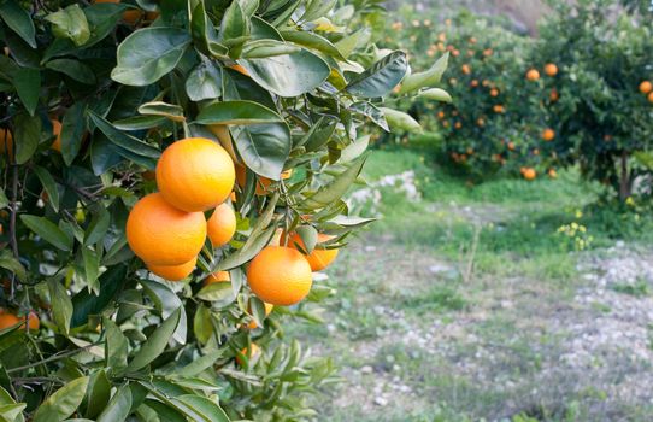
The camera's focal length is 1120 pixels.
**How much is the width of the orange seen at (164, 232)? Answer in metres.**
Around 0.079 metres

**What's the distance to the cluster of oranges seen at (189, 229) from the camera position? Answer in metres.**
Around 1.104 metres

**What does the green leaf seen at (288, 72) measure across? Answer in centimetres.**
Around 4.1 centimetres

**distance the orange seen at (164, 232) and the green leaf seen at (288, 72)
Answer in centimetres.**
Around 19.9 centimetres

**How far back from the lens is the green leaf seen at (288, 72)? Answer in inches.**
Around 43.8 inches

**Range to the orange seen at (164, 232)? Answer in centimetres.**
Around 109.3 centimetres

